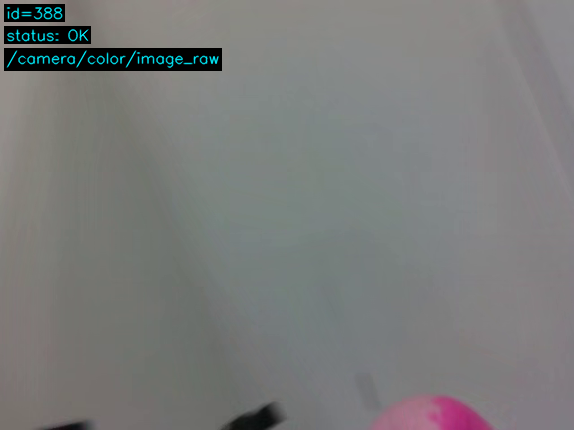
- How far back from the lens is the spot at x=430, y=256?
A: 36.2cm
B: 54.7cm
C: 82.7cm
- A
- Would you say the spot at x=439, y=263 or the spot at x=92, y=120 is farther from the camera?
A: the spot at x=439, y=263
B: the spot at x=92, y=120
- B
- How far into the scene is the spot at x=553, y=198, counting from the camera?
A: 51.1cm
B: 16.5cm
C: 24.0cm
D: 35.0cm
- D
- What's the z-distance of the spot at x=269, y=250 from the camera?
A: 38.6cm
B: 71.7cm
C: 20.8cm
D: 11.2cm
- A
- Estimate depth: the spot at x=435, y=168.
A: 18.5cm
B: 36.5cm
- B
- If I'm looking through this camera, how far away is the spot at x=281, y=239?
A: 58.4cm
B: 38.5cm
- B
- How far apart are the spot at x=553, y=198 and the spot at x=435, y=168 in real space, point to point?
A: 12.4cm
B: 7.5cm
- B
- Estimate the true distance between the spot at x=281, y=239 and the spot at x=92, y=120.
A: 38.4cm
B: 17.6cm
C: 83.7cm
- B
